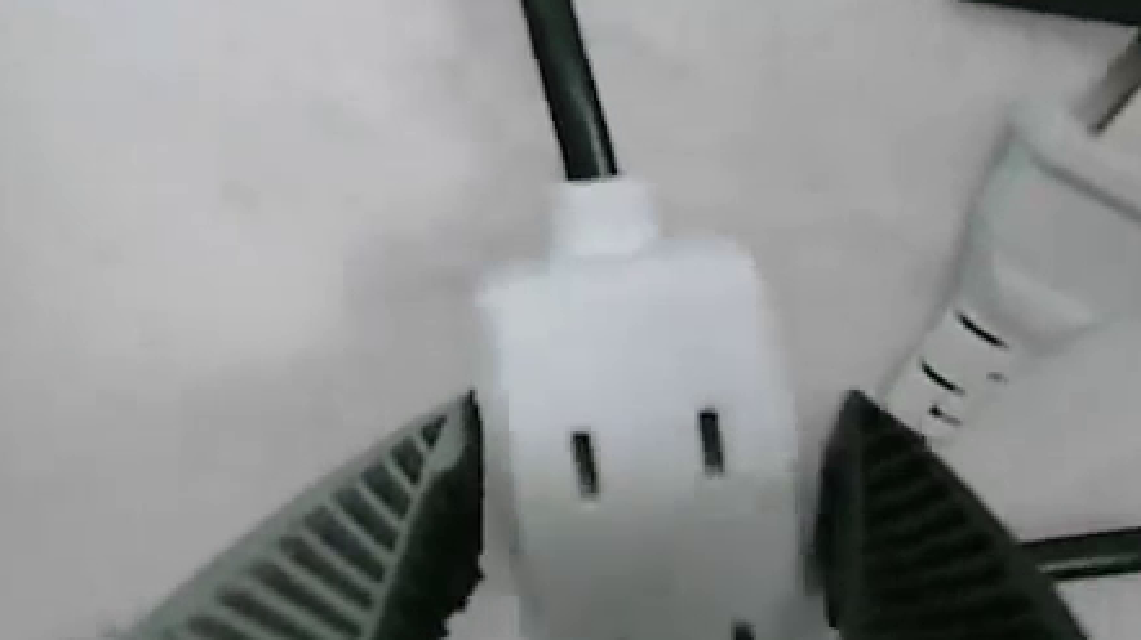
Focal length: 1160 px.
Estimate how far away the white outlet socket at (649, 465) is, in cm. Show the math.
Actual size ≈ 3.0 cm
Edge pixels: (495, 489), (798, 443)
Size in the image = √((798 - 495)² + (489 - 443)²) = 306 px
Distance from the camera = focal length · actual size / size in the image = 1160 · 3.0 / 306 = 11.4 cm
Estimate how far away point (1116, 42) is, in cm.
12.6
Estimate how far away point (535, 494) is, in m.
0.11
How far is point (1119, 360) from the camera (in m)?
0.14
